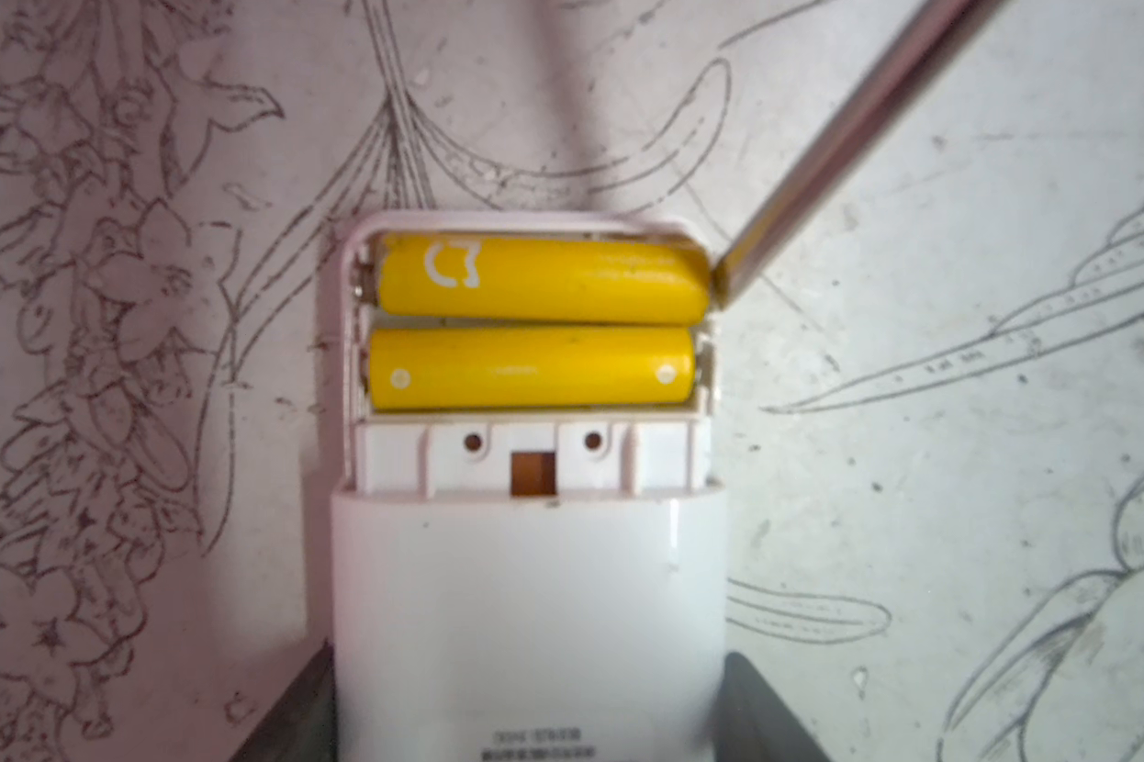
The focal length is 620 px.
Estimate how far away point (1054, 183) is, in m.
0.100
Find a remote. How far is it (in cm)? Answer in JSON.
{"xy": [530, 617], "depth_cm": 7.8}
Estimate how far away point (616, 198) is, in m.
0.095
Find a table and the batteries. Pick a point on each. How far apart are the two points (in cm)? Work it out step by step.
Table: at (1021, 465), depth ≈ 10.2 cm
Batteries: at (534, 369), depth ≈ 8.1 cm
Gap in the image plane ≈ 8.2 cm
Depth gap = 10.2 - 8.1 = 2.1 cm
Distance = √(gap in the image plane² + depth gap²) = √(8.2² + 2.1²) = 8.5 cm
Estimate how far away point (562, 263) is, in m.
0.081
